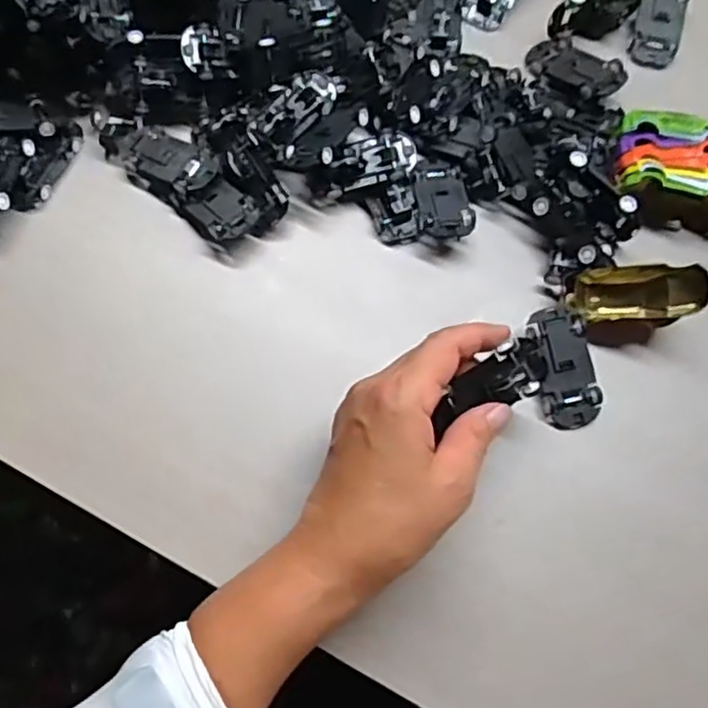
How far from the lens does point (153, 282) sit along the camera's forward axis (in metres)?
0.400

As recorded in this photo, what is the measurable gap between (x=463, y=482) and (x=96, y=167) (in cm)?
29.5

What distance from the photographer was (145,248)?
407 mm

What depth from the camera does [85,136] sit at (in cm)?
41.9

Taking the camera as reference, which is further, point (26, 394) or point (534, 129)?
point (534, 129)

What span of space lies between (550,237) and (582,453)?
0.133 metres

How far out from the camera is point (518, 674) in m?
0.336

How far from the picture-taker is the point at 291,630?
0.914 feet

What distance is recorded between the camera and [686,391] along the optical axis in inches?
15.40

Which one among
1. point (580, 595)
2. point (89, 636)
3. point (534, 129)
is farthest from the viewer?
point (89, 636)

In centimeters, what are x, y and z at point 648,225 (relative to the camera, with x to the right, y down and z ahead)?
(17.8, -7.8, 43.7)

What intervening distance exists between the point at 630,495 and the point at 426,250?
179mm

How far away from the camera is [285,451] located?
36.3cm

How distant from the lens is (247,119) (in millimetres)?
421

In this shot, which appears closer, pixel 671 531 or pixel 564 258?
pixel 671 531

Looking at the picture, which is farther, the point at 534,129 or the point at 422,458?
the point at 534,129

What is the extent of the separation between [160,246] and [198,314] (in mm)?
52

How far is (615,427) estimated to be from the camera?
379mm

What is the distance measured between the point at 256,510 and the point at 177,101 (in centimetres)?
25.9

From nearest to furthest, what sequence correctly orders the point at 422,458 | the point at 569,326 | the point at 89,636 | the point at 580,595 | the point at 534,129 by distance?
the point at 422,458
the point at 580,595
the point at 569,326
the point at 534,129
the point at 89,636

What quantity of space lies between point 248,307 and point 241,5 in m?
0.178

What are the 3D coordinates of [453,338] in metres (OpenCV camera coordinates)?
(0.047, -0.007, 0.330)

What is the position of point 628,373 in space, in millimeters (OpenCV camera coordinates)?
(150, 11, 389)
